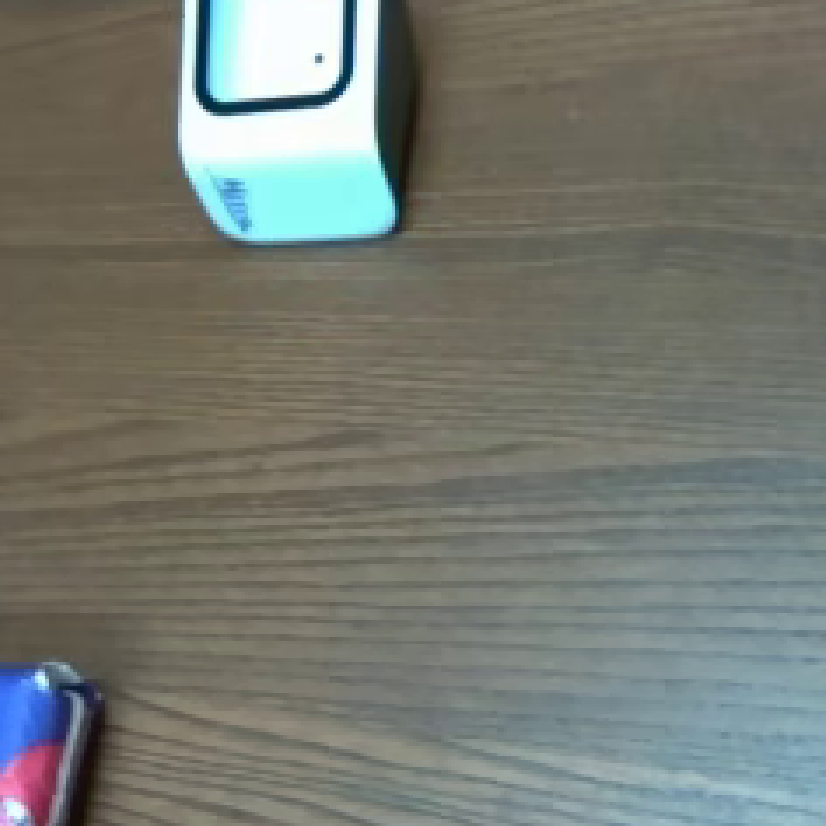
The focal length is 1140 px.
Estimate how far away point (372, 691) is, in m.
0.432
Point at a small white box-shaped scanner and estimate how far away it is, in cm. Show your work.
Position in the image: (295, 92)
Edges: (183, 71), (411, 71)
Size in the image = 411 - 183 = 228 px
Actual size ≈ 9.7 cm
Depth = focal length × actual size / size in the image = 1140 × 9.7 / 228 = 48.5 cm
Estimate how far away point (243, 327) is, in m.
0.513
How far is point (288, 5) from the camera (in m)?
0.470
